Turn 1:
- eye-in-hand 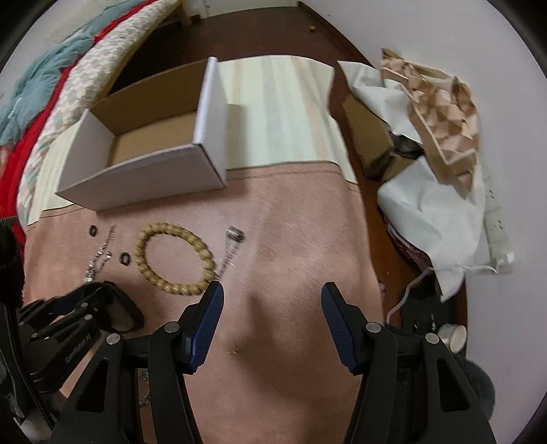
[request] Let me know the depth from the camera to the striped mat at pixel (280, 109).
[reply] 211 mm.
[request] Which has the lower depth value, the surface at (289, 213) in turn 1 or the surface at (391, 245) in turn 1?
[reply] The surface at (289, 213) in turn 1.
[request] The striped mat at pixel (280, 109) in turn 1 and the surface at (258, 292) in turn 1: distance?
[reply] 194 mm.
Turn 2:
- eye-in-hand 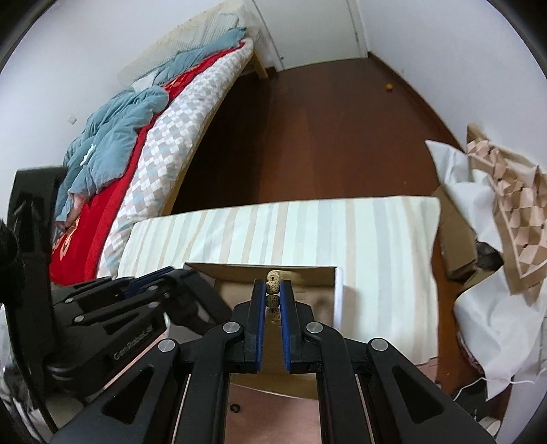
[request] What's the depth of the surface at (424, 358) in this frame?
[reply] 157 mm.
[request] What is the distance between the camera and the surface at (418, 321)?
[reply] 180 mm.
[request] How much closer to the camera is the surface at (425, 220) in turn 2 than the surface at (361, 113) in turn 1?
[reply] 306 mm.
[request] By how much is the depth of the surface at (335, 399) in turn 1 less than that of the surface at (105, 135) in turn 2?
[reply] 414 mm.
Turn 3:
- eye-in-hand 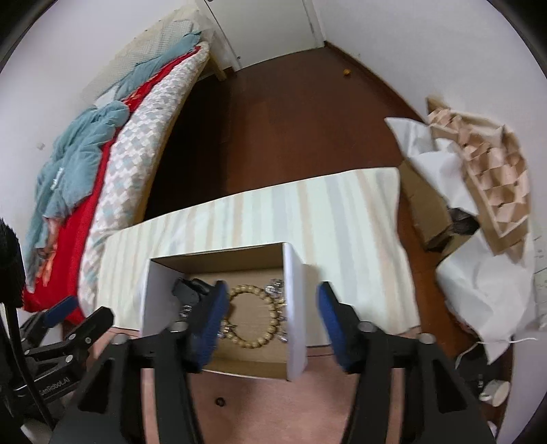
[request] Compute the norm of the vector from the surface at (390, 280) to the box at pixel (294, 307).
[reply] 122 mm.
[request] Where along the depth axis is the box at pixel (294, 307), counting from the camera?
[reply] 162 mm.
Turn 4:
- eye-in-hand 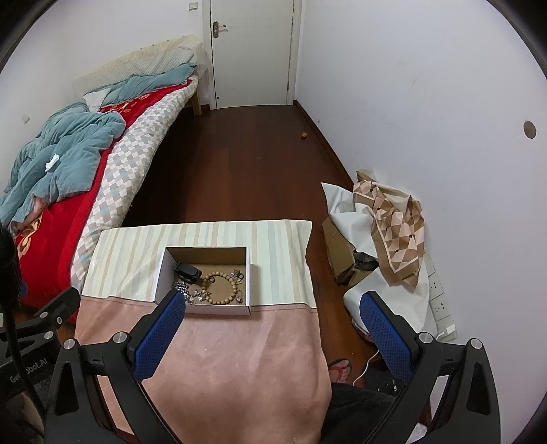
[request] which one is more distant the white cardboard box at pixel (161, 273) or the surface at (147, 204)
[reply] The surface at (147, 204).
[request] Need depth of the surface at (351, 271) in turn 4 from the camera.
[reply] 783 mm.
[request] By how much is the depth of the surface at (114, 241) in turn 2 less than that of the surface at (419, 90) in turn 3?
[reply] 198 mm.
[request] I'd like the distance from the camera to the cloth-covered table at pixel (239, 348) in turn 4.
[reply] 355 mm.
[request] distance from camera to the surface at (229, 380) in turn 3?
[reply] 210 mm.
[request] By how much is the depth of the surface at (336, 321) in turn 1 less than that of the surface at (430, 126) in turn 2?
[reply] 718 mm.
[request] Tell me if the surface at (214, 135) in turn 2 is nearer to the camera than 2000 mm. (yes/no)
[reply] Yes.
